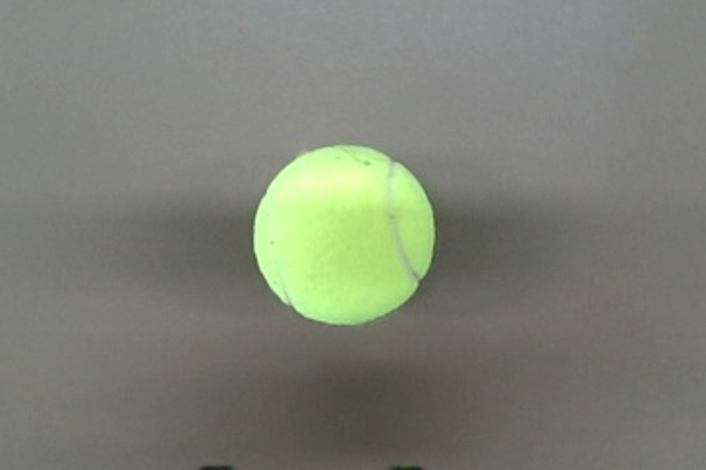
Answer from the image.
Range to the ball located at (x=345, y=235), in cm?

25.2 cm

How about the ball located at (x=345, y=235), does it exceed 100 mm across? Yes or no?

No

